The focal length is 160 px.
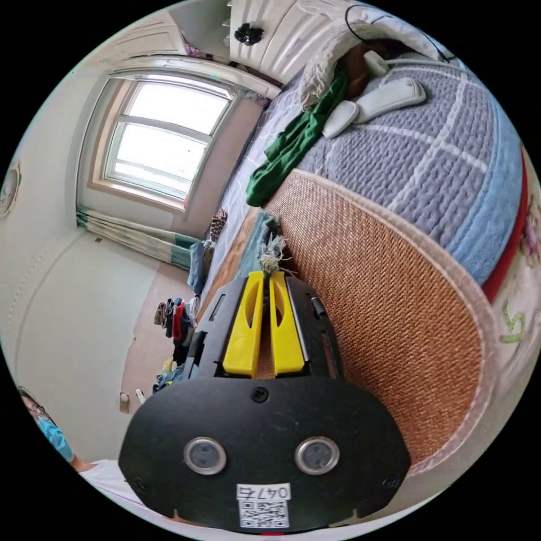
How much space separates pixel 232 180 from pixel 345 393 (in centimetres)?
211.5

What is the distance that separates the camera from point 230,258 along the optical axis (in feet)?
2.274

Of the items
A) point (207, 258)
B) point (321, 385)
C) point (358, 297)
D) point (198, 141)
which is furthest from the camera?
point (198, 141)

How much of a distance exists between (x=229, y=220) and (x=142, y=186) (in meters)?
2.289

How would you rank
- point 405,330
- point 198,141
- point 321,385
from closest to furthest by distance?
point 321,385 → point 405,330 → point 198,141

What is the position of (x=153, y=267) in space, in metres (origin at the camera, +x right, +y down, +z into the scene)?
(-1.992, -0.122, 2.193)

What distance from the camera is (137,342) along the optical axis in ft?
4.468

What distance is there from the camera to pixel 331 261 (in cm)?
20.6

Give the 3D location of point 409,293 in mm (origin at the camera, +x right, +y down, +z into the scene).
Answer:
(122, 16, 108)

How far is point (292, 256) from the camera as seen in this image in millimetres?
281

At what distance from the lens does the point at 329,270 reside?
0.205m

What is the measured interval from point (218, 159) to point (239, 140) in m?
0.385

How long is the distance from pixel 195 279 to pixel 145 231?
71.48 inches

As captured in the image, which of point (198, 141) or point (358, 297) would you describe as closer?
point (358, 297)

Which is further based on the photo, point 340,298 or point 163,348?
point 163,348

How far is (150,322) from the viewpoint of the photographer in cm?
165.2

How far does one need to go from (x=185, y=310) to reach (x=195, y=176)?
185.8 centimetres

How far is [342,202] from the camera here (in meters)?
0.204

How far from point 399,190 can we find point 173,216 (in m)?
2.823

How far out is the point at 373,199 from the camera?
16.1 cm

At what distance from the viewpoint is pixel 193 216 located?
2263 millimetres

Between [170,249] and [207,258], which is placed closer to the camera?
[207,258]

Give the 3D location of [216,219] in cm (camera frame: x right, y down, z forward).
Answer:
(-45.3, -44.7, 117.6)
